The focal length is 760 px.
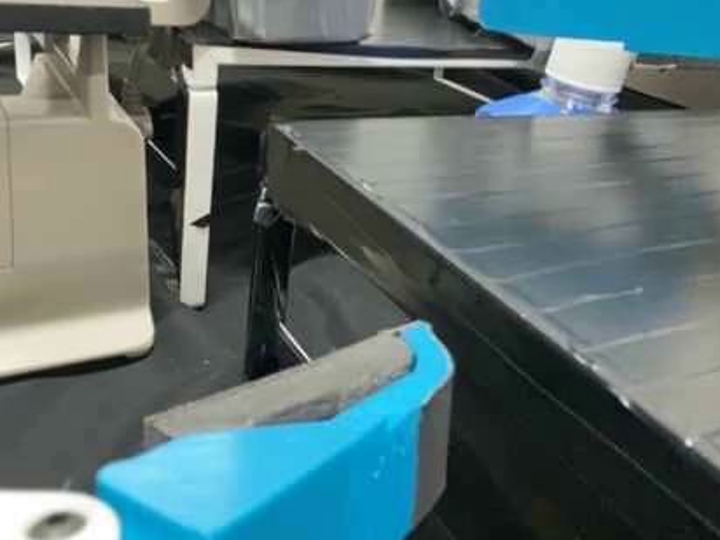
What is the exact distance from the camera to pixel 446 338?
0.660 ft

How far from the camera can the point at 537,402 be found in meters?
0.17

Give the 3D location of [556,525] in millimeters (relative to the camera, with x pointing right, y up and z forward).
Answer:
(44, -58, 177)

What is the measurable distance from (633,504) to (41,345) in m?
0.31

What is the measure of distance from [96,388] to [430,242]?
0.24 meters

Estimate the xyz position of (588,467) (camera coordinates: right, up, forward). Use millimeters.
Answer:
(47, -41, 163)

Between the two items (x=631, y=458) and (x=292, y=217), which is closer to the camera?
(x=631, y=458)

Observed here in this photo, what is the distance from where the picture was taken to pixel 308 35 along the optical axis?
0.40 meters

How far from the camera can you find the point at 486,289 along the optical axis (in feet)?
0.61

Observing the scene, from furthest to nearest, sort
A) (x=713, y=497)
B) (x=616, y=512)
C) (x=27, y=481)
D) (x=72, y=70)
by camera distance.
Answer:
(x=72, y=70) → (x=27, y=481) → (x=616, y=512) → (x=713, y=497)

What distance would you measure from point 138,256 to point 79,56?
103 mm

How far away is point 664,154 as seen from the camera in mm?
313

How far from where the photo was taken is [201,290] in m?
0.45

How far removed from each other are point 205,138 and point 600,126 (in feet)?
0.66

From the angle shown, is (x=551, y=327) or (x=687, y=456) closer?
(x=687, y=456)

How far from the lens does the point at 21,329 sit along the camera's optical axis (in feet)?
1.25

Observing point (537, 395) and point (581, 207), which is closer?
point (537, 395)

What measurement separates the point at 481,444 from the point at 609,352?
0.04 metres

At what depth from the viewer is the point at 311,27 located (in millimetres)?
399

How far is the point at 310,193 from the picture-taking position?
258 mm

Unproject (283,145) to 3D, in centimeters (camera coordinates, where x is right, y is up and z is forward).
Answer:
(-2.7, 4.5, 27.2)

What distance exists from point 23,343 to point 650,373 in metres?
0.32

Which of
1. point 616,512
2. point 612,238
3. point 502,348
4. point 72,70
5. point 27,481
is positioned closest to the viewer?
point 616,512
